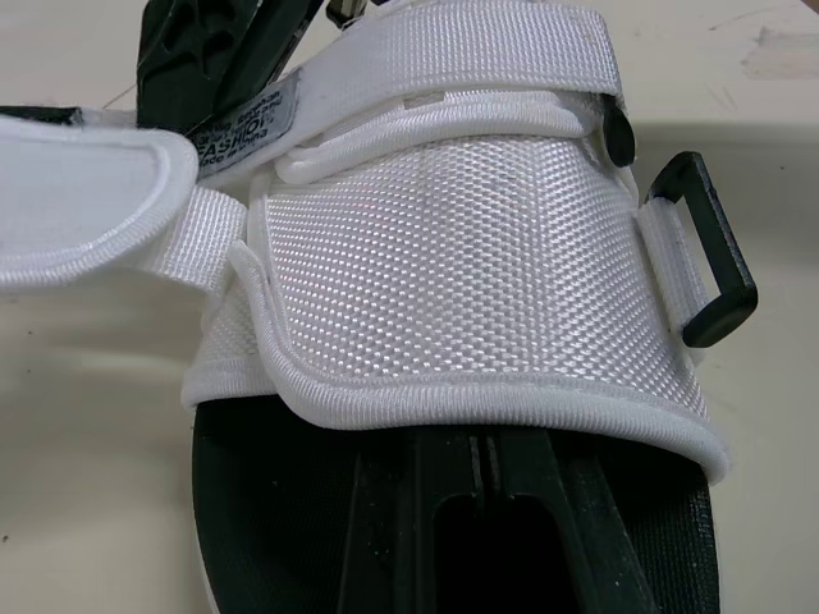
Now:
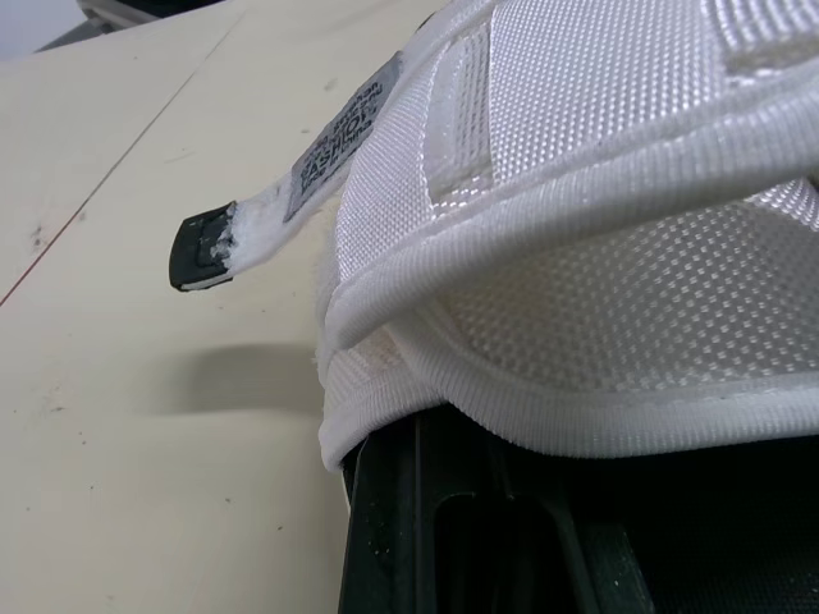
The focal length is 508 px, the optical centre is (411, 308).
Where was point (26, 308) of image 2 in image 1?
out of view
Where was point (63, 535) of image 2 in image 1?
out of view
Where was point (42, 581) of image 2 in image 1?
out of view
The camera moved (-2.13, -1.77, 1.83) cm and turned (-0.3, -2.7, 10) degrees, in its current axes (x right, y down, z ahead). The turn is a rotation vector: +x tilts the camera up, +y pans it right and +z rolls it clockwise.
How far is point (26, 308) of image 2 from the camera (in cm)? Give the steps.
Match in image 1: out of view, so can't triangulate
Estimated depth ~ 18.9 cm
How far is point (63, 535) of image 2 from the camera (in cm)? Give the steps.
Match in image 1: out of view, so can't triangulate
Estimated depth ~ 11.6 cm
